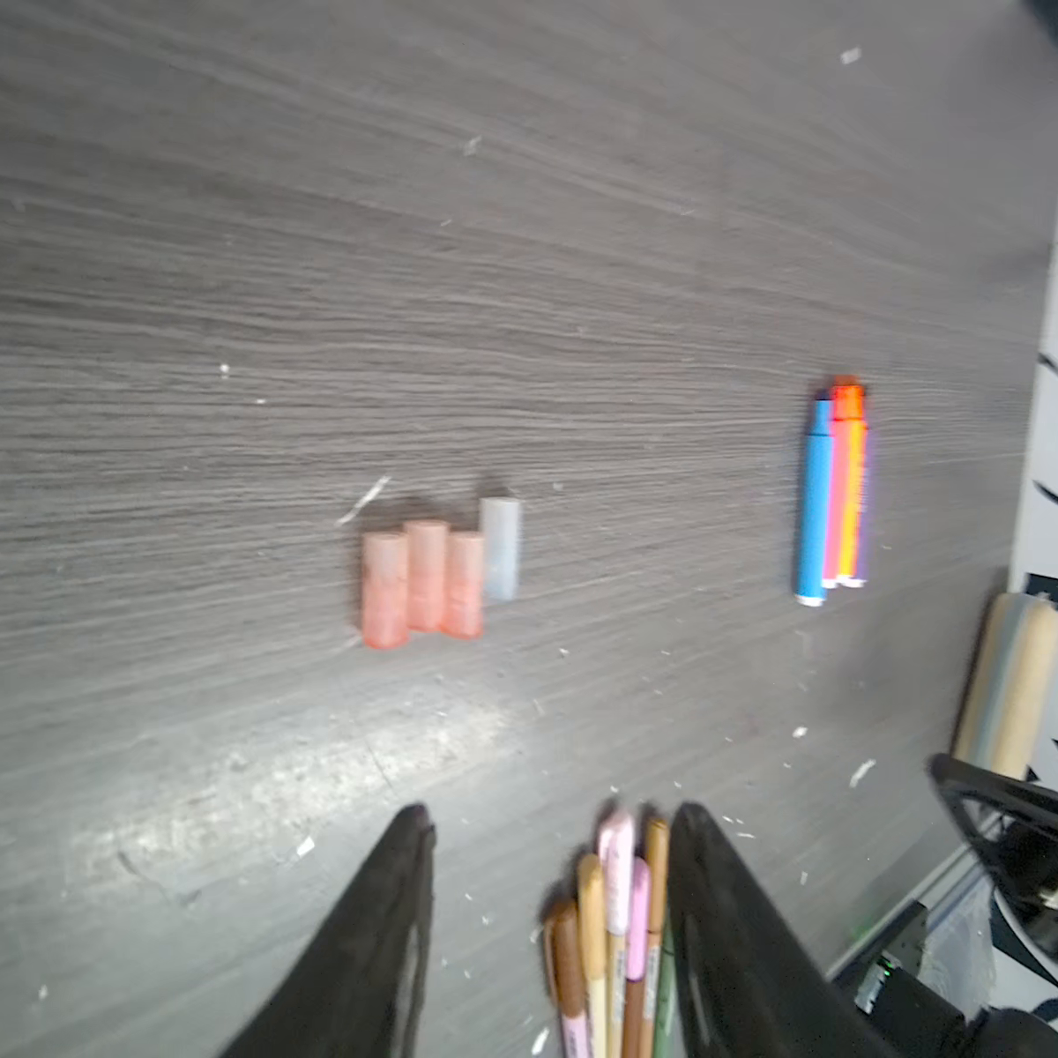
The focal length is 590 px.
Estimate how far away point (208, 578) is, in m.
0.18
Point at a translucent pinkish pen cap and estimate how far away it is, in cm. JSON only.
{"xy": [381, 545], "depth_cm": 20.0}
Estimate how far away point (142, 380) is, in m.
0.17
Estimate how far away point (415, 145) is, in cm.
20.1
